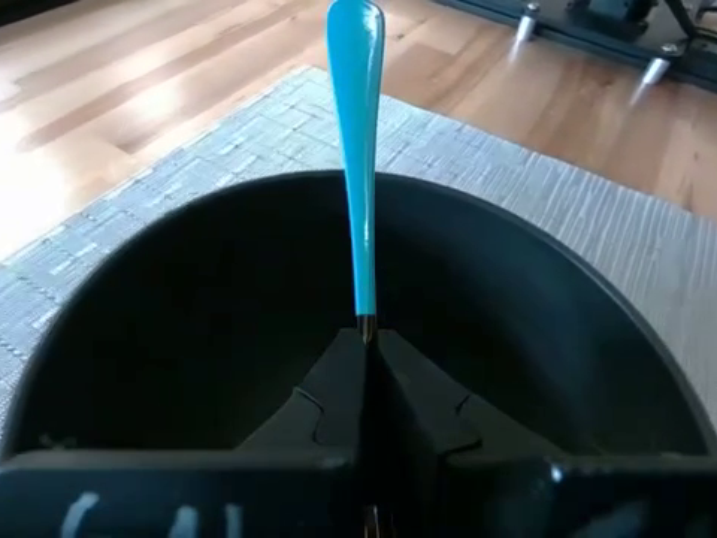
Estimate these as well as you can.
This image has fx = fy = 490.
Find the blue handle and give the pixel. Answer in JSON.
Answer:
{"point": [354, 135]}
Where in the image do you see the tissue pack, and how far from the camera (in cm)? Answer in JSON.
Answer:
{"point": null, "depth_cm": null}
Taking 15cm as the threshold, is the point at 91,304 beyond it from the camera? Answer in JSON.
Answer:
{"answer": false}
